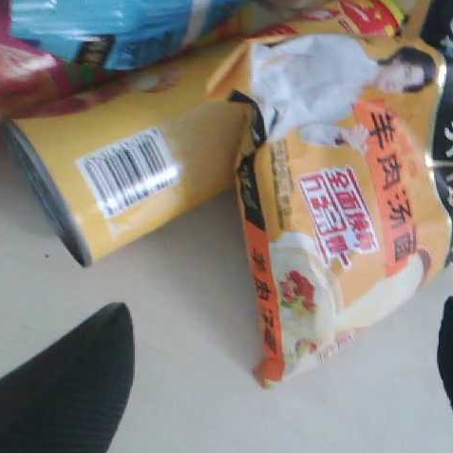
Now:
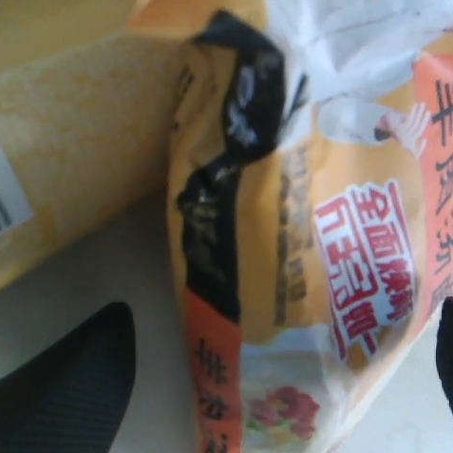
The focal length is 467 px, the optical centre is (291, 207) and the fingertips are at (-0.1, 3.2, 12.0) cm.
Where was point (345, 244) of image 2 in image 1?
[323, 200]
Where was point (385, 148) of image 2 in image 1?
[342, 149]
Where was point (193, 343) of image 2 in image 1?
[251, 252]
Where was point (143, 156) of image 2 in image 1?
[228, 159]
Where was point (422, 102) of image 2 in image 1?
[360, 124]
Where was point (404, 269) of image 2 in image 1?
[363, 218]
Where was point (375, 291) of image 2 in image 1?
[345, 228]
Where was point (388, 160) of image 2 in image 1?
[345, 155]
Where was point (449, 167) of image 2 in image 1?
[391, 162]
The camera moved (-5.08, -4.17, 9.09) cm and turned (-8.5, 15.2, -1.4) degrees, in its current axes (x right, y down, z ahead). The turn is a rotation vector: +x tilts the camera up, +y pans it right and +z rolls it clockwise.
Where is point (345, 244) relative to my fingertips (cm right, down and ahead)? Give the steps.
Same point in image 1: (323, 200)
Lens distortion: small
With the camera's turn undone = (323, 200) rotated by (8.5, -15.2, 1.4) degrees = (198, 128)
Parallax in x = 198 - 345 = -147 px
Pixels from centre = 198 - 291 = -93 px
Depth = (focal length × move right - pixels from centre × move ahead) / parallax = (467 × (-5.08) - (-93) × 9.09) / (-147) = (-2372.36 - (-845.37)) / (-147) = -1526.99 / (-147) = 10.4 cm
Right of the camera = (x - centre x) × depth / focal length = (345 - 291) × 10.4 / 467 = 1.2 cm
Down from the camera = (y - centre y) × depth / focal length = (244 - 207) × 10.4 / 467 = 0.8 cm
From the fingertips = (right, down, depth) - fingertips = (1.2, 0.8, 10.4) - (-0.1, 3.2, 12.0) = (1.3, -2.4, -1.6) cm
Would the fingertips close on that exact spot? no
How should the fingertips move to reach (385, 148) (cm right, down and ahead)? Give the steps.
Same point in image 1: (342, 149)
Lens distortion: small
With the camera's turn undone = (342, 149) rotated by (8.5, -15.2, 1.4) degrees = (219, 76)
Parallax in x = 219 - 385 = -166 px
Pixels from centre = 219 - 291 = -72 px
Depth = (focal length × move right - pixels from centre × move ahead) / parallax = (467 × (-5.08) - (-72) × 9.09) / (-166) = (-2372.36 - (-654.48)) / (-166) = -1717.88 / (-166) = 10.3 cm
Right of the camera = (x - centre x) × depth / focal length = (385 - 291) × 10.3 / 467 = 2.1 cm
Down from the camera = (y - centre y) × depth / focal length = (148 - 207) × 10.3 / 467 = -1.3 cm
From the fingertips = (right, down, depth) - fingertips = (2.1, -1.3, 10.3) - (-0.1, 3.2, 12.0) = (2.2, -4.5, -1.7) cm
Would the fingertips close on that exact spot? no
